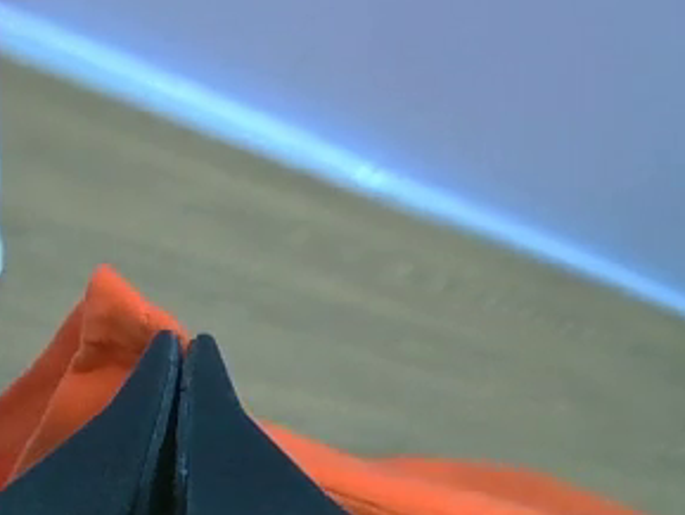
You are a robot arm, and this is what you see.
Tell me if the spot at pixel (465,36) is farther away than the spot at pixel (629,416). no
Tell me if the spot at pixel (8,141) is farther away than the spot at pixel (543,155). no
Tell me if the spot at pixel (510,1) is farther away than the spot at pixel (207,407). yes
does the camera sit more than 30 cm from the spot at pixel (13,160) yes
What's the straight distance from the spot at pixel (510,1) over to the spot at pixel (543,155)? 16.4 cm
dist the spot at pixel (13,160) to the spot at pixel (465,36)? 32.1 cm
